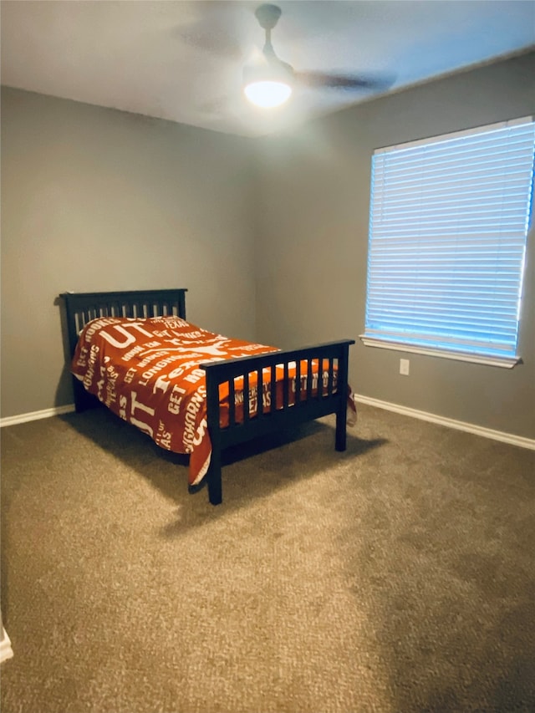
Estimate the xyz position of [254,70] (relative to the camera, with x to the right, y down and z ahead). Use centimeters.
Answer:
(-6, -143, 222)

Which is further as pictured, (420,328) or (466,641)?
(420,328)

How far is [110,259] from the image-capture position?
3508mm

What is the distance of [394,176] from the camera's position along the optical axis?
10.6ft

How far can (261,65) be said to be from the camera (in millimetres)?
2217

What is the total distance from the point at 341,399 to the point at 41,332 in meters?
2.23

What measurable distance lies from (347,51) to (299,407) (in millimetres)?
1985

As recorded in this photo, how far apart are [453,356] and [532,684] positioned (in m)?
2.08

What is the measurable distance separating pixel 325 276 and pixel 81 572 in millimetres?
2878

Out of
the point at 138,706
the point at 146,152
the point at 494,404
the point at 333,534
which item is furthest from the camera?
the point at 146,152

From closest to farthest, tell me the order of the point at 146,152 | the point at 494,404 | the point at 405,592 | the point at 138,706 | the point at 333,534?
the point at 138,706 → the point at 405,592 → the point at 333,534 → the point at 494,404 → the point at 146,152

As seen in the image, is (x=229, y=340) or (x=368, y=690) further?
(x=229, y=340)

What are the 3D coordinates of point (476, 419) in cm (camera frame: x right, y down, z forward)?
(141, 42, 299)

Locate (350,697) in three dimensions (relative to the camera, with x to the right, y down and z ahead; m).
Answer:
(0.23, 0.95, 1.23)

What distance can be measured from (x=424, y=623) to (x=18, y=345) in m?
3.02

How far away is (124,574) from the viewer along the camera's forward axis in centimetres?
169

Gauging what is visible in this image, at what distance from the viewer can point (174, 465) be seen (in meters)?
2.55

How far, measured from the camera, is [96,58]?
8.21 ft

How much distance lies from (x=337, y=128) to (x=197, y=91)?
1151 millimetres

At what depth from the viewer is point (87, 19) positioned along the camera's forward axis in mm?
2111

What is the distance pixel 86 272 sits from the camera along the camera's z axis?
3.40 meters

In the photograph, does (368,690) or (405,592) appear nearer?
(368,690)

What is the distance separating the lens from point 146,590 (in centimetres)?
161
